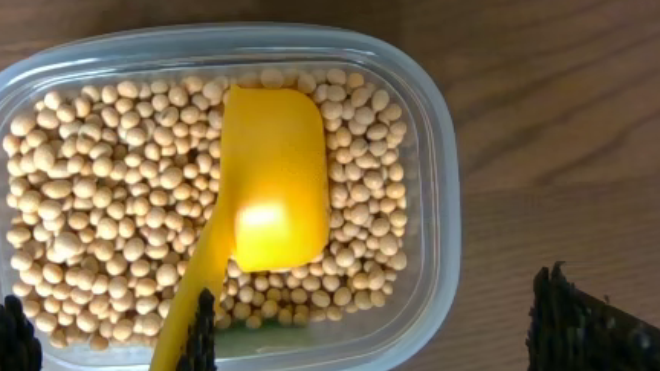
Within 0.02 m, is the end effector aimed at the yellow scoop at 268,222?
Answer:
yes
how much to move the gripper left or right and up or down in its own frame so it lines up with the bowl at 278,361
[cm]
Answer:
right by 0.3 cm; down by 6.1 cm
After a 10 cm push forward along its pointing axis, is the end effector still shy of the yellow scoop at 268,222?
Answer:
no
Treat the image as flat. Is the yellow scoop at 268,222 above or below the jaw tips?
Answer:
above
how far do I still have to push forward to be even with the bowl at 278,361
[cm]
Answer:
5.4 cm
